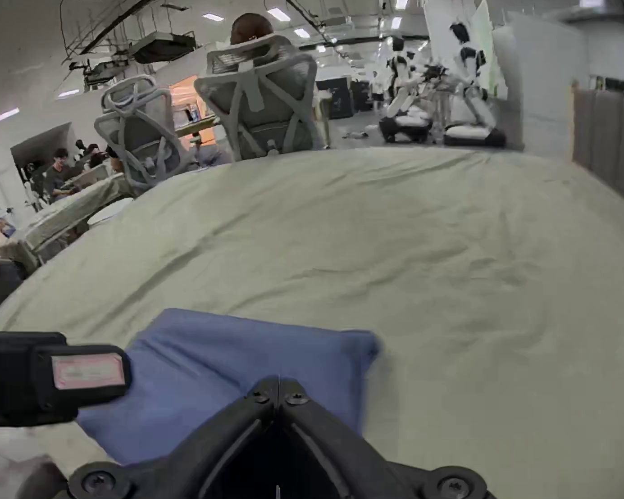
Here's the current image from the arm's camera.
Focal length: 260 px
**For the spot at pixel column 247, row 174 and the spot at pixel column 484, row 246, how much farther from the camera is the first?**
21.3 inches

**What is the distance between the camera and the spot at pixel column 407, row 56?**
105.0 inches

**Which object, the spot at pixel column 457, row 338 or the spot at pixel column 245, row 191, has more distance to the camera?**
The spot at pixel column 245, row 191

**Which lies at the greater depth: the spot at pixel column 448, row 163 or the spot at pixel column 403, row 415?**
The spot at pixel column 448, row 163

**Tell me how far it is between the spot at pixel column 245, row 191 and the spot at pixel column 403, row 415.**
25.8 inches

**Give an estimate of the distance between the spot at pixel column 448, row 163 and the spot at pixel column 247, row 174.**
26.1 inches

